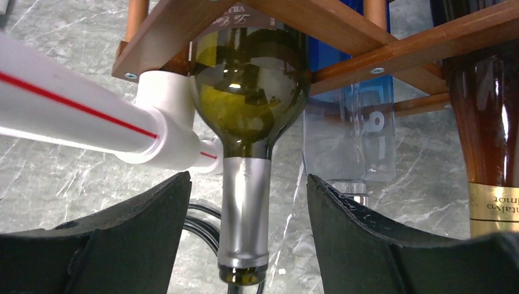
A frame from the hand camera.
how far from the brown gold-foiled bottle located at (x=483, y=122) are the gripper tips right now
about 5.7 inches
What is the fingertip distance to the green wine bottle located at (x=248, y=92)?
about 1.9 inches
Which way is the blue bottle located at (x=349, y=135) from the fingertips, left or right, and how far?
2.9 inches right
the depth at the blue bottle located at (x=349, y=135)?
about 7.9 inches
